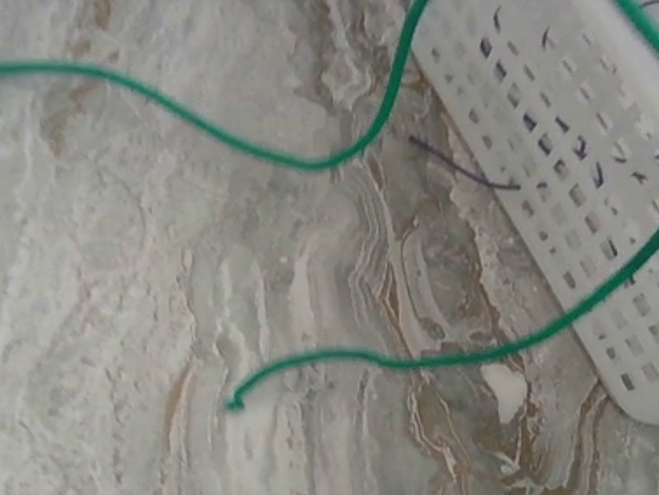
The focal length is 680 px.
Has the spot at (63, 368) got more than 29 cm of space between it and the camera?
no

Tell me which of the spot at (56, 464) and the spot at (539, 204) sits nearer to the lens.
spot at (56, 464)

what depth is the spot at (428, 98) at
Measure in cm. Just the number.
29.0

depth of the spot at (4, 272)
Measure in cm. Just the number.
19.3

